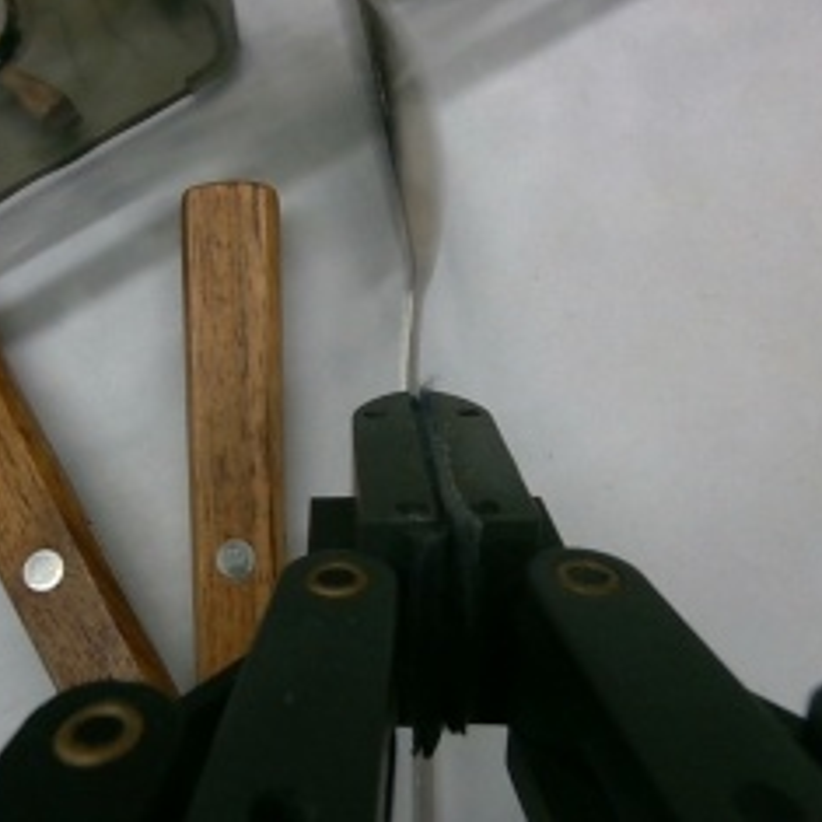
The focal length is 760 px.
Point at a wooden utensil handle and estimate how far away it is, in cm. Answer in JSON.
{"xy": [232, 232], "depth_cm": 12.3}
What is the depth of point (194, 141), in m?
0.139
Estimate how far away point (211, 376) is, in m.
0.121
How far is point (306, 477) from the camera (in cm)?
12.6
